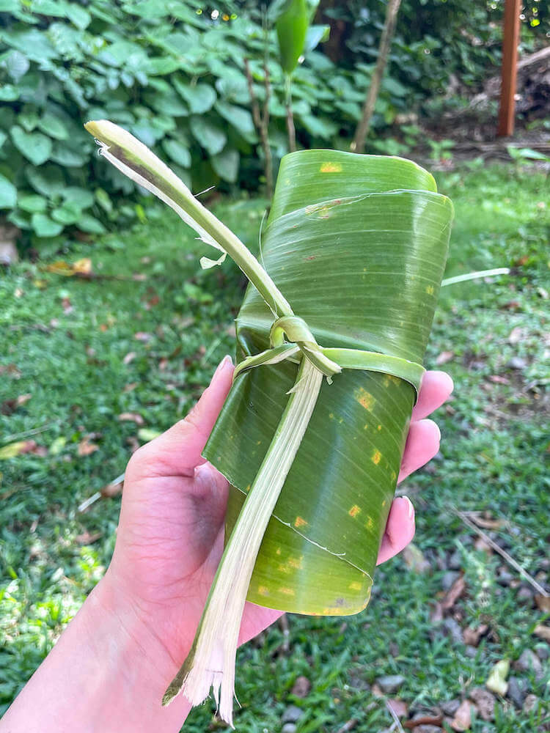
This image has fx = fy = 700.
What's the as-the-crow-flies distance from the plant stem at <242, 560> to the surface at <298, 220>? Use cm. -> 15.5 centimetres
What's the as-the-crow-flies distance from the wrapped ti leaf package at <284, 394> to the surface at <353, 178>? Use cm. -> 11.0 centimetres
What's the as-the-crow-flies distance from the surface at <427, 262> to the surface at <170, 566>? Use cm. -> 20.2 centimetres
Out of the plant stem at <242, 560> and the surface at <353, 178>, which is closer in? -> the plant stem at <242, 560>
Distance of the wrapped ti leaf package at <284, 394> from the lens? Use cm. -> 30.2 centimetres
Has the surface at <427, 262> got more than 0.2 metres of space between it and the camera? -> yes
